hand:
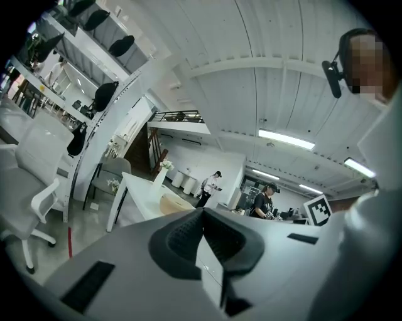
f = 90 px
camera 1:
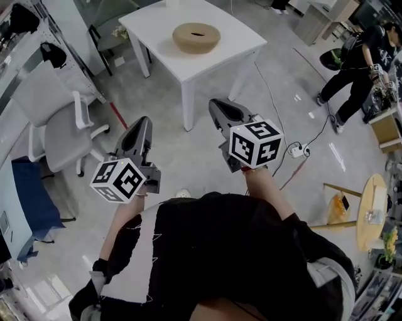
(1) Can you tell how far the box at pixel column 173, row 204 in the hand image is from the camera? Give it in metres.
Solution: 0.52
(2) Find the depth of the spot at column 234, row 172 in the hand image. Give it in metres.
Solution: 3.58
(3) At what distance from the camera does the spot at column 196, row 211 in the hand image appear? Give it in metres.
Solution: 0.10
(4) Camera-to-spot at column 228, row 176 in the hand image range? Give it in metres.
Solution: 3.61
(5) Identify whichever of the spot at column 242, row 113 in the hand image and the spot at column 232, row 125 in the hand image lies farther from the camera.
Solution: spot at column 232, row 125 in the hand image
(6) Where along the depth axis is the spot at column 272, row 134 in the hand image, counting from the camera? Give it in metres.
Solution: 1.57
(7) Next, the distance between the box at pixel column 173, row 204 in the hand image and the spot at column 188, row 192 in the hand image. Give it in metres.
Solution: 3.44
